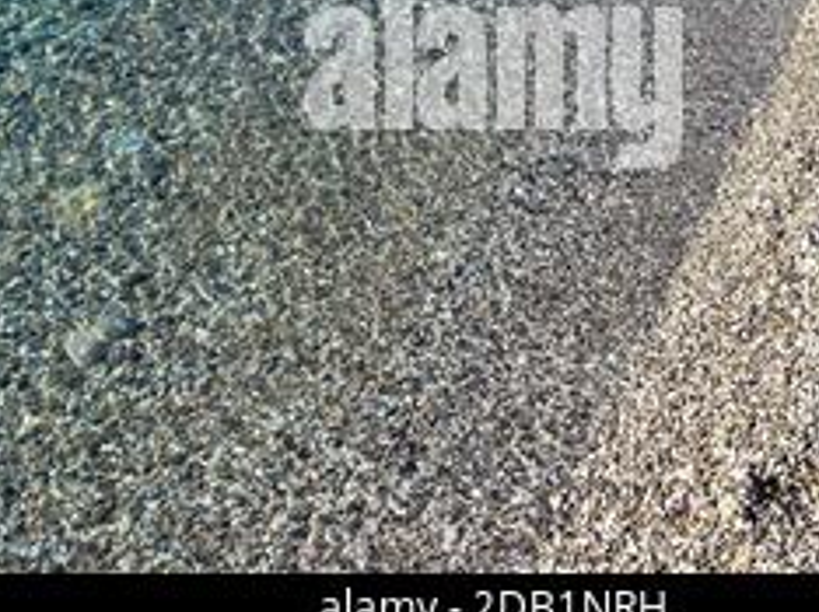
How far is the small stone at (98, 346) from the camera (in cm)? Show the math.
Edges: (62, 348), (142, 324)
Physical size ~ 39.0 cm
Size in the image = sqrt((142 - 62)**2 + (348 - 324)**2) = 84 px
Focal length ~ 1340 px
Depth = focal length * physical size / size in the image = 1340 * 39.0 / 84 = 622.1 cm
